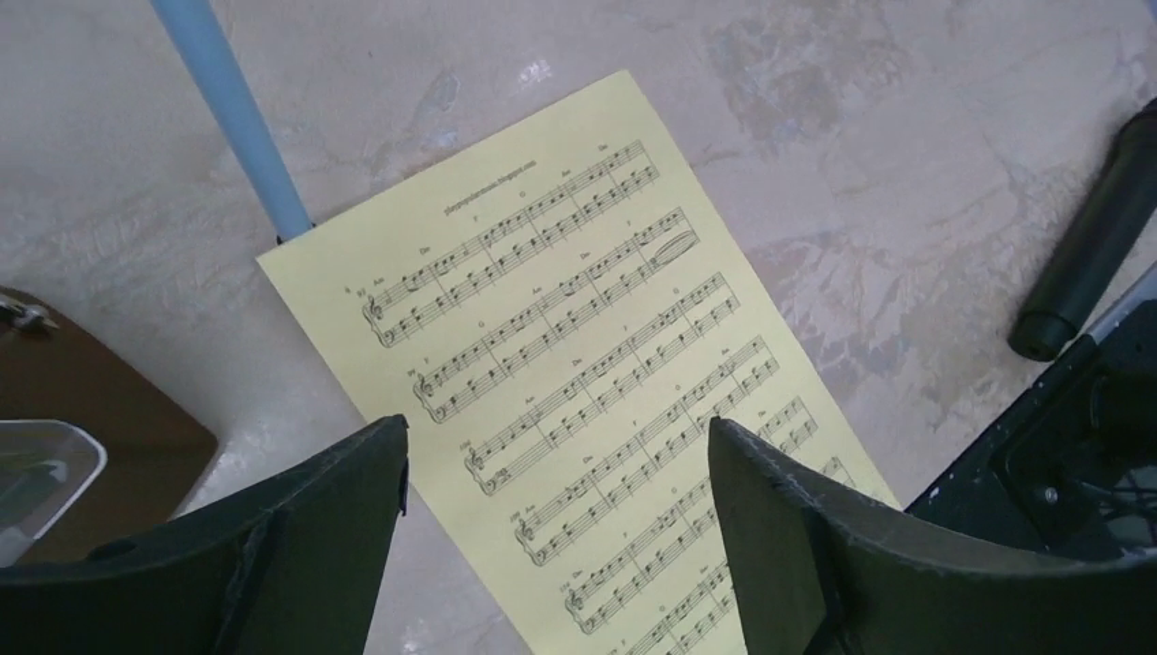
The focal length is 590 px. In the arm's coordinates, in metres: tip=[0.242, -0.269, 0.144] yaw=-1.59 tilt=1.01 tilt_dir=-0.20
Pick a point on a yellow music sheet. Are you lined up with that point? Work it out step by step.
Yellow music sheet: pixel (528, 300)
Going straight down, the gripper lands at: (488, 423)
Gap right in the picture ≈ 0.018 m
Gap up in the picture ≈ 0.059 m
Picture right, in the arm's axes = (cos(yaw), sin(yaw)) = (cos(-1.59), sin(-1.59)) = (-0.019, -1.000)
Picture up, in the arm's axes = (-sin(yaw), cos(yaw)) = (1.000, -0.019)
Move = gap right * picture right + gap up * picture up = 0.018 * (-0.019, -1.000) + 0.059 * (1.000, -0.019) = (0.059, -0.019) m
Goal = tip + move = (0.242, -0.269) + (0.059, -0.019) = (0.301, -0.288) m
Distance to move = sqrt(0.059^2 + (-0.019)^2) = 0.062 m
Lined up (within 0.02 m)? 0.062 >= 0.02, so no
